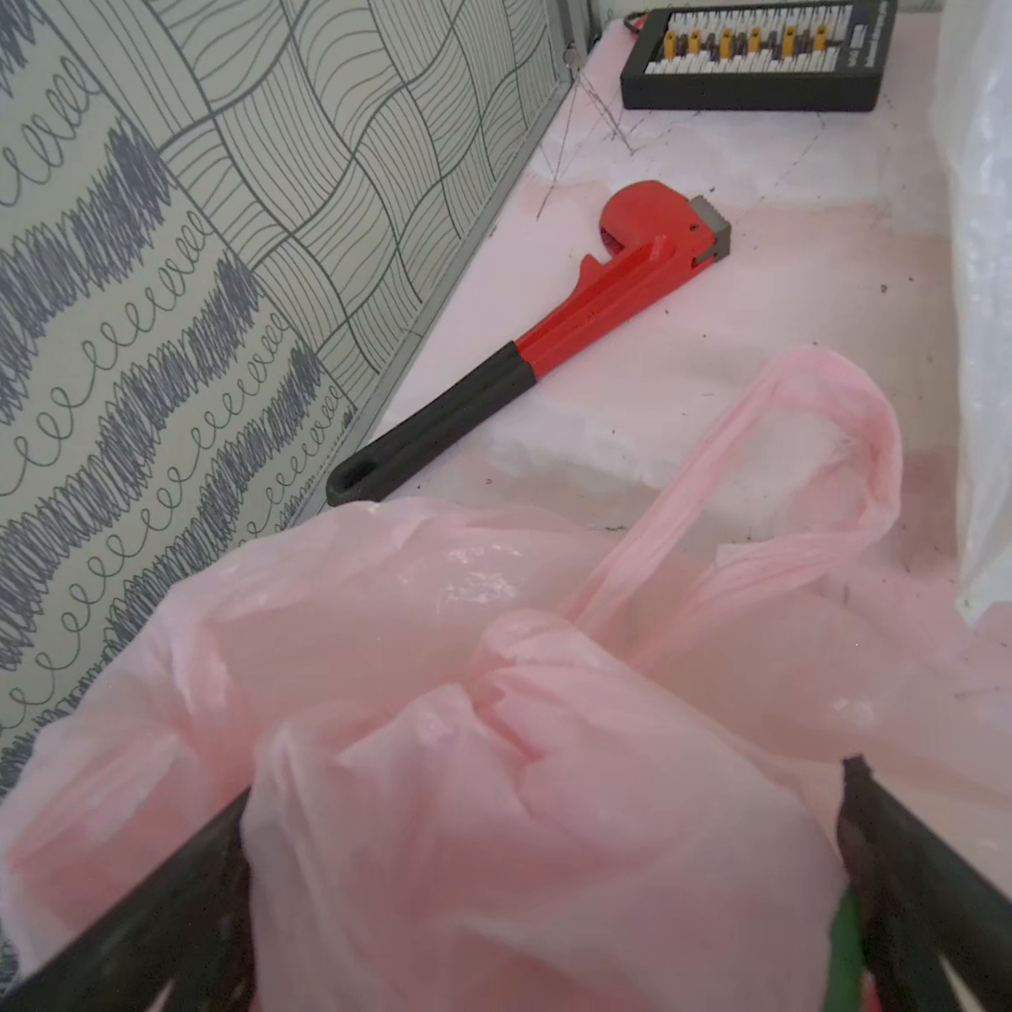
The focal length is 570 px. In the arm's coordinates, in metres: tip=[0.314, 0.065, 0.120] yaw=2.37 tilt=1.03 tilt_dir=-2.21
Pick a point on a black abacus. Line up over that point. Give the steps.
Black abacus: pixel (752, 53)
Spot straight below the gripper: (627, 836)
Gap right in the picture ≈ 0.097 m
Gap up in the picture ≈ 0.361 m
Picture right, in the arm's axes = (cos(yaw), sin(yaw)) = (cos(2.37), sin(2.37)) = (-0.717, 0.697)
Picture up, in the arm's axes = (-sin(yaw), cos(yaw)) = (-0.697, -0.717)
Move = gap right × picture right + gap up × picture up = 0.097 × (-0.717, 0.697) + 0.361 × (-0.697, -0.717) = (-0.321, -0.191) m
Target = tip + move = (0.314, 0.065) + (-0.321, -0.191) = (-0.007, -0.126) m
Length of the move = √((-0.321)² + (-0.191)²) = 0.374 m
Lined up already (within 0.02 m)? 0.374 ≥ 0.02, so no
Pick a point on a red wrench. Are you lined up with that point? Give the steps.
Red wrench: pixel (638, 271)
Spot straight below the gripper: (627, 836)
Gap right in the picture ≈ 0.021 m
Gap up in the picture ≈ 0.217 m
Picture right, in the arm's axes = (cos(yaw), sin(yaw)) = (cos(2.37), sin(2.37)) = (-0.717, 0.697)
Picture up, in the arm's axes = (-sin(yaw), cos(yaw)) = (-0.697, -0.717)
Move = gap right × picture right + gap up × picture up = 0.021 × (-0.717, 0.697) + 0.217 × (-0.697, -0.717) = (-0.166, -0.141) m
Target = tip + move = (0.314, 0.065) + (-0.166, -0.141) = (0.148, -0.076) m
Length of the move = √((-0.166)² + (-0.141)²) = 0.218 m
Lined up (within 0.02 m)? 0.218 ≥ 0.02, so no
